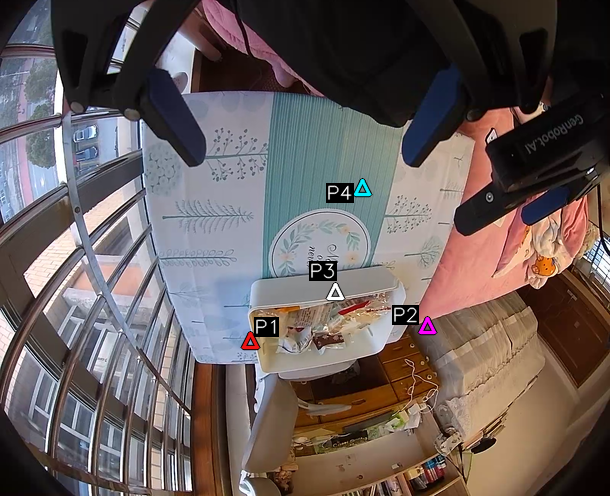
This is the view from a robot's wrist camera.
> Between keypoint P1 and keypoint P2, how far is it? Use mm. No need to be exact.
distance from keypoint P2 to keypoint P1 is roughly 1522 mm
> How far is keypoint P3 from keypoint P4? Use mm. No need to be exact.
Keypoint P3 and keypoint P4 sit about 195 mm from each other.
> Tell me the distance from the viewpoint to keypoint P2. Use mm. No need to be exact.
The depth at keypoint P2 is 1514 mm.
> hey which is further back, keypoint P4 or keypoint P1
Checking keypoint P4 against keypoint P1, the farther from the camera turns out to be keypoint P1.
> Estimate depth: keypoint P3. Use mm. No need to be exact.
The picture puts keypoint P3 at a depth of 418 mm.
